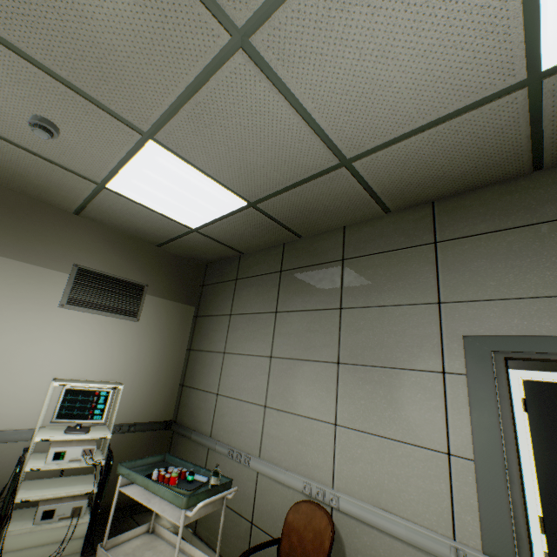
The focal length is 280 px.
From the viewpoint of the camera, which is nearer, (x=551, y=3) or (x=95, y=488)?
(x=551, y=3)

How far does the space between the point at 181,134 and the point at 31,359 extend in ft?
9.08

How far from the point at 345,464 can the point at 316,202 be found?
84.8 inches

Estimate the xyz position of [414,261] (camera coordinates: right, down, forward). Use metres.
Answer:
(1.10, -0.14, 2.26)

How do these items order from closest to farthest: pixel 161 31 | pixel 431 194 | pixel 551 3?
pixel 551 3 → pixel 161 31 → pixel 431 194

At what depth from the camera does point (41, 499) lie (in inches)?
87.0

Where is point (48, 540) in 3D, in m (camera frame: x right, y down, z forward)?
(-1.84, 2.09, 2.22)

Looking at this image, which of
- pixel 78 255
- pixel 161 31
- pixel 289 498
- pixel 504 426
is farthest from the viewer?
pixel 78 255

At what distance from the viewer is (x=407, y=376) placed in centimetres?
204

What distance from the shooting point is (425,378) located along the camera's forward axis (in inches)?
77.4

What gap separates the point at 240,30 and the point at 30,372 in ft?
11.5

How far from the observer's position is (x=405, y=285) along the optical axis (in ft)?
7.39

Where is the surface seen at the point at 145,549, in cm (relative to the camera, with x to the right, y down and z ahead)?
(-114, 233, 239)

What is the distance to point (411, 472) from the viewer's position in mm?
1856

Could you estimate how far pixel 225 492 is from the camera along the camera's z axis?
2.16m

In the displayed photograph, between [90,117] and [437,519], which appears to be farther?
[90,117]

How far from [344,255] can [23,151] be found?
2876mm

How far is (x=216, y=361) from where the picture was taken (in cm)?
357

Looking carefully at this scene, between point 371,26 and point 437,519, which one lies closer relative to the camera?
point 371,26

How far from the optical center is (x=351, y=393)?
89.9 inches

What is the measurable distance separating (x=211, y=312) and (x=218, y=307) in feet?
0.59

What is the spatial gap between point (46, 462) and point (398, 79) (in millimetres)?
3700

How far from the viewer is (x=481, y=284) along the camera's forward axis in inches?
75.1
